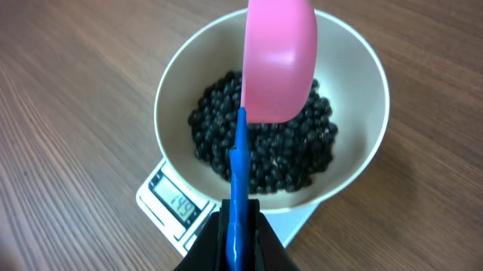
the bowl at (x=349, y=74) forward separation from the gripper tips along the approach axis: 5 in
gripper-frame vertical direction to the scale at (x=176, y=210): Down
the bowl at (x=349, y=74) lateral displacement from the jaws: Right: 3 in
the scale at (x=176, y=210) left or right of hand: Left
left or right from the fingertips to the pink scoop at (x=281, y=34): Right
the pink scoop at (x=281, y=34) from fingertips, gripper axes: Right: 1 in; up: 3 in; forward: 2 in
